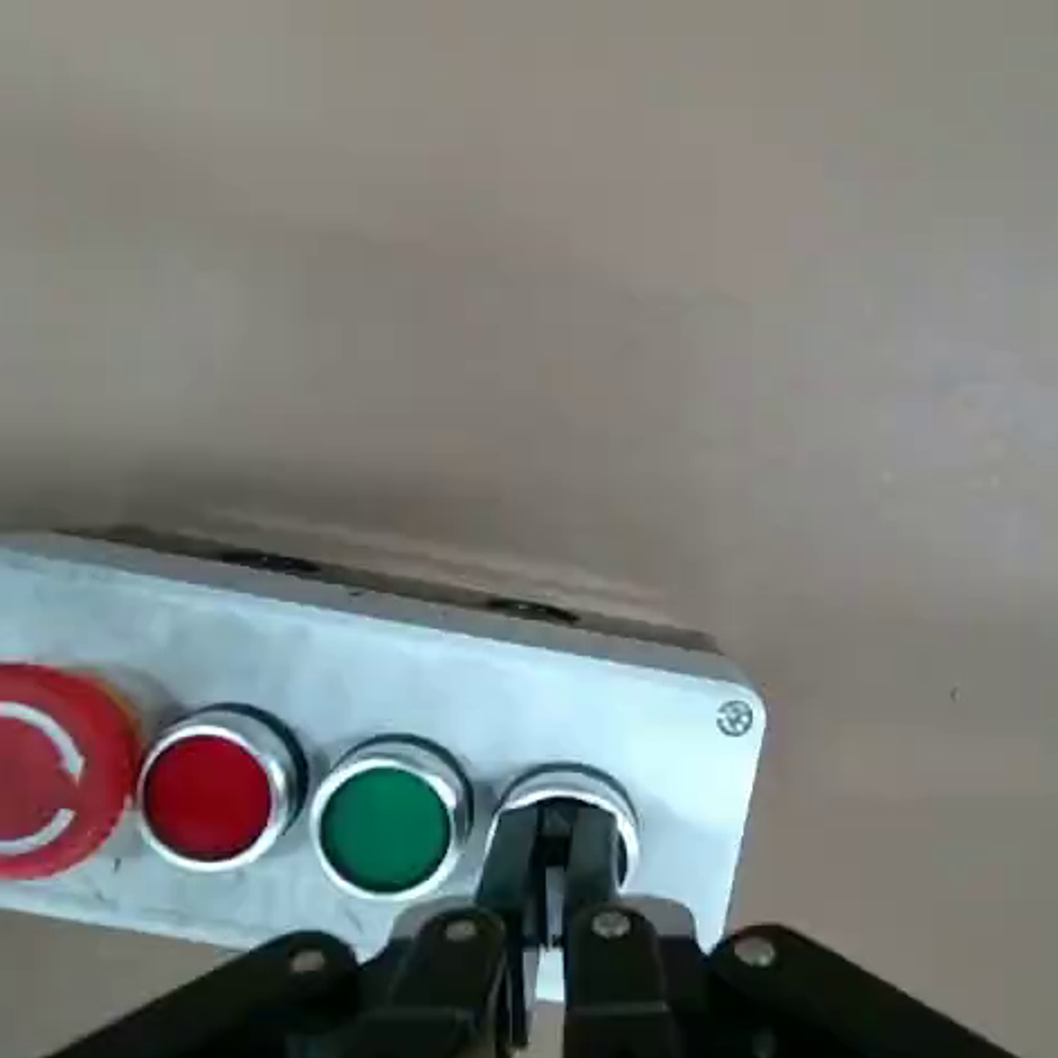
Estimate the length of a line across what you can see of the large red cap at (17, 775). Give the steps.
Actual size ≈ 3.7 cm
Edge pixels: (17, 666), (17, 877)
Size in pixels = 877 − 666 = 211 px
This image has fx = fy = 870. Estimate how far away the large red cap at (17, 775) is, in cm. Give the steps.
Distance from the camera = focal length × actual size ÷ size in pixels = 870 × 3.7 ÷ 211 = 15.3 cm
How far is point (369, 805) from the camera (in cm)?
15.8
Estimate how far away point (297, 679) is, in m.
0.166
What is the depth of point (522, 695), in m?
0.167
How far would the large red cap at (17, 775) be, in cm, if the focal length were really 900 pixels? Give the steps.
Distance from the camera = focal length × actual size ÷ size in pixels = 900 × 3.7 ÷ 211 = 15.8 cm
